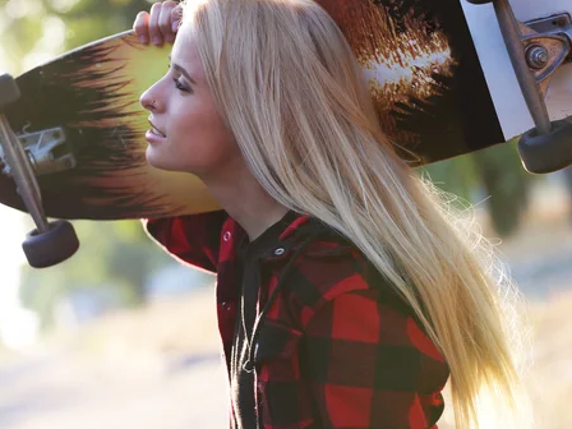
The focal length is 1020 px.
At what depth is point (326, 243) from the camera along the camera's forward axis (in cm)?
212

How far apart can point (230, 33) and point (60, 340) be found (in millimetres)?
57845

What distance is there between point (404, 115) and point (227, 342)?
74 cm

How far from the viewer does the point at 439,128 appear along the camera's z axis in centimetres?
267

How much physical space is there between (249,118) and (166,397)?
10.9 metres

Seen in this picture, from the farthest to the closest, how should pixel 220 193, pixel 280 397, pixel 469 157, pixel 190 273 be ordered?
pixel 190 273 → pixel 469 157 → pixel 220 193 → pixel 280 397

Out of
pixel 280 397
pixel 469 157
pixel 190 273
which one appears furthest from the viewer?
pixel 190 273

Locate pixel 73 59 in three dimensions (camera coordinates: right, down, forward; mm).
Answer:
(-646, -472, 3091)

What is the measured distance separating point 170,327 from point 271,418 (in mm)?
24017

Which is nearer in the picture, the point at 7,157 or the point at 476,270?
the point at 476,270

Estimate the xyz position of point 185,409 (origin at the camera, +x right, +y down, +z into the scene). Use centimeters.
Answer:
(-110, 213, 1116)

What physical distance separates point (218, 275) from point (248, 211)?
21 centimetres

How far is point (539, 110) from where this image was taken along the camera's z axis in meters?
2.19

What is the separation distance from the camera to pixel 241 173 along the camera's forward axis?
7.71 ft

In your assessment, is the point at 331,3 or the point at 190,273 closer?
the point at 331,3

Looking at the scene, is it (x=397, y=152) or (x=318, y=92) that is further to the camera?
(x=397, y=152)

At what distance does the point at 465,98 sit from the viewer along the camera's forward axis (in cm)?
262

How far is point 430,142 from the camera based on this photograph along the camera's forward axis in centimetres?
267

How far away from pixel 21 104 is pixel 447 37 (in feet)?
4.27

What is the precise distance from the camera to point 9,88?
2.70m

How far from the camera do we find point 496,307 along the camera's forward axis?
7.78ft

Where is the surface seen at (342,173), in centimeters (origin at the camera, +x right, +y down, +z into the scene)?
(13, -9, 227)

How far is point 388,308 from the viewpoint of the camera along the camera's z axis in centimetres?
208
